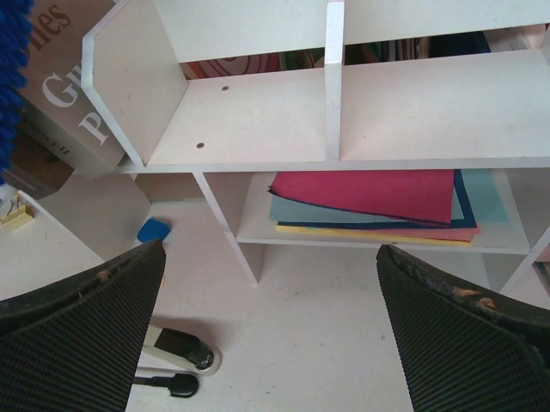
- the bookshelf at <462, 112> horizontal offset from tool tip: 16.2 cm to the right
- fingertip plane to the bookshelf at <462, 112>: 16.9 cm
